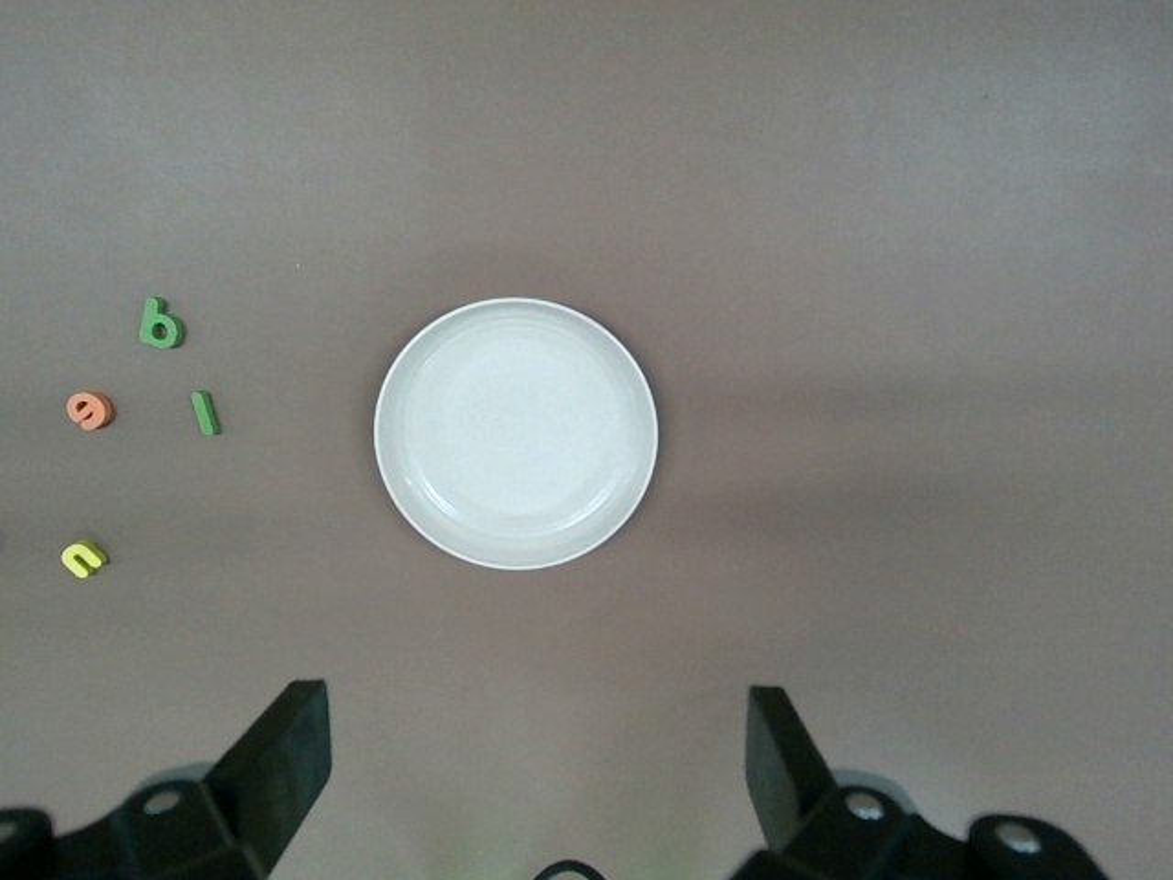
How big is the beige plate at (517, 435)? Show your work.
True span ≈ 20.0 cm
Opposite edges: (374, 433), (658, 433)
Span in pixels = 658 − 374 = 284 px
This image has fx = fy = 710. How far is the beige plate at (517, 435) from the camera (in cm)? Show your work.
Distance from the camera = focal length × true span ÷ span in pixels = 710 × 20.0 ÷ 284 = 50.0 cm
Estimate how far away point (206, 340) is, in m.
0.495
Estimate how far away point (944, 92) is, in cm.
47.4
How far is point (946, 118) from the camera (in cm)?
47.8
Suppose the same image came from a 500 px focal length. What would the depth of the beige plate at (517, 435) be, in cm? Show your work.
Distance from the camera = focal length × true span ÷ span in pixels = 500 × 20.0 ÷ 284 = 35.2 cm
